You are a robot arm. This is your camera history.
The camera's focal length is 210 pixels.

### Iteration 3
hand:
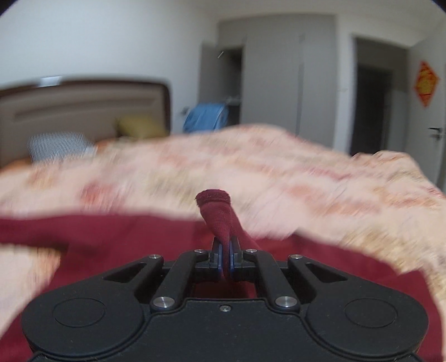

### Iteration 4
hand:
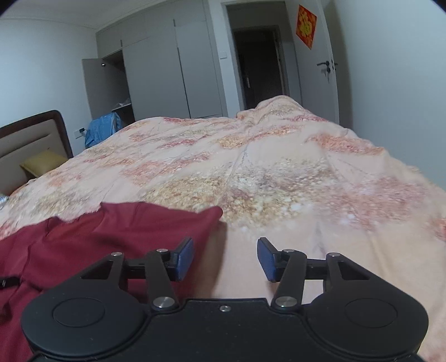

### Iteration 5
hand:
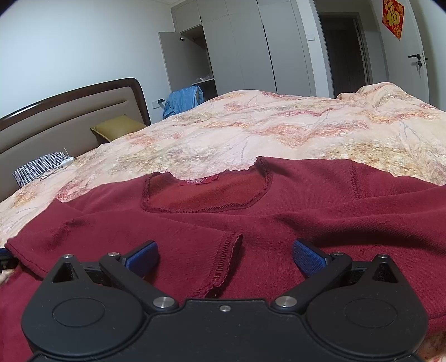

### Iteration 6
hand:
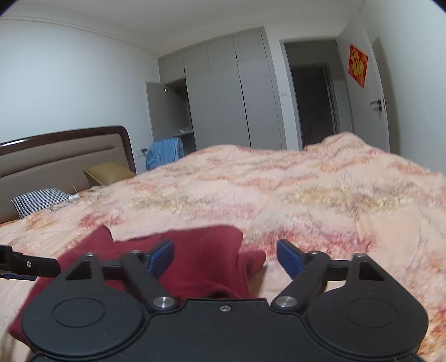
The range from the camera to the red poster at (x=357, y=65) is 1.77m.
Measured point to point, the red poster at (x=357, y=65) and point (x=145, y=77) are 2.97m apart.
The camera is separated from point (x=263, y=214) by 0.43m.
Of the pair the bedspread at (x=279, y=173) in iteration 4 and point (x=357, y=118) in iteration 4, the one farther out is point (x=357, y=118) in iteration 4.
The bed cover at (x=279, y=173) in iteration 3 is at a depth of 0.72m.
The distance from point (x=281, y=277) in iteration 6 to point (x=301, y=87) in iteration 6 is 4.54m.
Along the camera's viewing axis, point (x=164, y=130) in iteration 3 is 2.04m out.
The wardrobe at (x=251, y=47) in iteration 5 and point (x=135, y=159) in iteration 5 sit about 2.52m from each other.
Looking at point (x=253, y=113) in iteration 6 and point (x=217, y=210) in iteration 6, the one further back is point (x=253, y=113) in iteration 6.
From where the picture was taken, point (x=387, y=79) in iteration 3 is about 2.64m away.
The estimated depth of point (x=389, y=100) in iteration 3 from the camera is 2.73m.
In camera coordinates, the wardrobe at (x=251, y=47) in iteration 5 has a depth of 2.20m.
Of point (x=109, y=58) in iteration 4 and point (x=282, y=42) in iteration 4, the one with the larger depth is point (x=282, y=42) in iteration 4.
